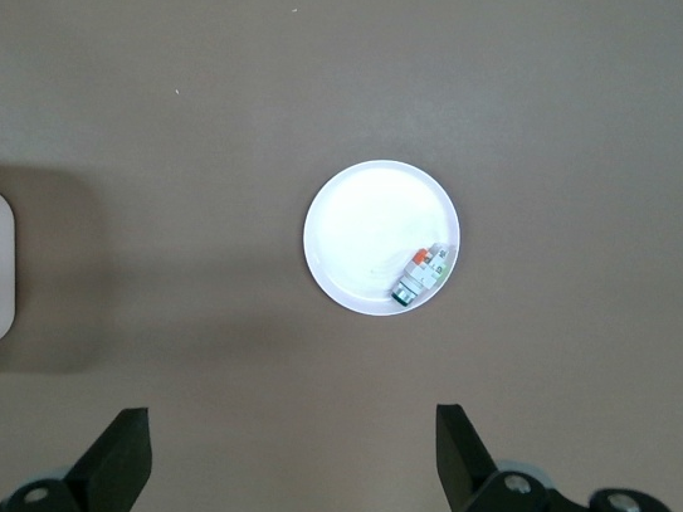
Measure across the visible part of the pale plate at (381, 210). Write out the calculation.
Actual span ≈ 18.4 cm
Opposite edges: (327, 292), (437, 182)
Span in pixels = √((437 − 327)² + (292 − 182)²) = 156 px
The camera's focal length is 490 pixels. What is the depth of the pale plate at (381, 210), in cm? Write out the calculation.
Depth = focal length × actual span ÷ span in pixels = 490 × 18.4 ÷ 156 = 57.8 cm
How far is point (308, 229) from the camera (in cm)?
57.9
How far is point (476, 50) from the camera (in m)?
0.568
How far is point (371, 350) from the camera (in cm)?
60.6
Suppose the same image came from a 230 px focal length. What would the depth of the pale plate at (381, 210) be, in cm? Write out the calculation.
Depth = focal length × actual span ÷ span in pixels = 230 × 18.4 ÷ 156 = 27.1 cm
